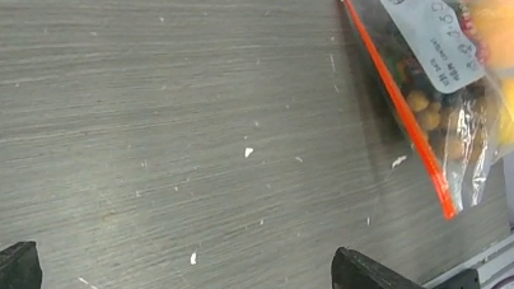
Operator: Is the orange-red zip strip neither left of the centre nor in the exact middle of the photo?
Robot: Yes
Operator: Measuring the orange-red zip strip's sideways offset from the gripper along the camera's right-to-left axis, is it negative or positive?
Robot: Negative
